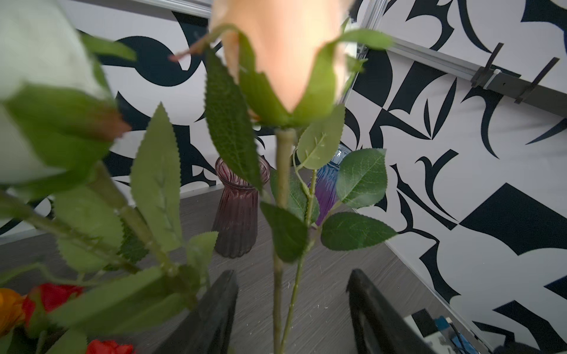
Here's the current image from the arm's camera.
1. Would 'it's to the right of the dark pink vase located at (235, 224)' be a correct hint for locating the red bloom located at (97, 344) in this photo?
no
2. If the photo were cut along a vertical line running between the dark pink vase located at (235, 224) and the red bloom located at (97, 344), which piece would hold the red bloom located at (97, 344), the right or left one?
left
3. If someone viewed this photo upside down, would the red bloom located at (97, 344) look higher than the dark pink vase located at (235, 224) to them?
yes
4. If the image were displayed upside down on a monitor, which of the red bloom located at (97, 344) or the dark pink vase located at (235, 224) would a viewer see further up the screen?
the red bloom
